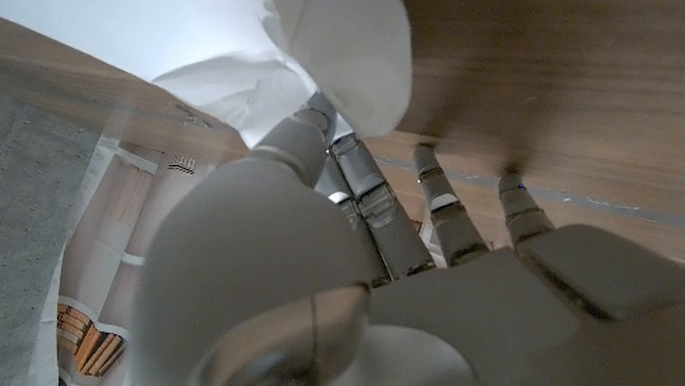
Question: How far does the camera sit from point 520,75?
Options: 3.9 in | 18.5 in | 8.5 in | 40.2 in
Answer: 3.9 in

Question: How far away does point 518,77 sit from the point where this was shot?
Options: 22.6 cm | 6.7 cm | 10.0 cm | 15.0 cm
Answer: 10.0 cm

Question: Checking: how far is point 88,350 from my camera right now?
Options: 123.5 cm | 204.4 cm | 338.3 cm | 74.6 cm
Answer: 74.6 cm

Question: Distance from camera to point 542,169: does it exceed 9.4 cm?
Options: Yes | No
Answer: Yes

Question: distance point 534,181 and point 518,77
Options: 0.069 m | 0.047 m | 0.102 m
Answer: 0.102 m

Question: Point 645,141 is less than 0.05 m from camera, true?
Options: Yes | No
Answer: No

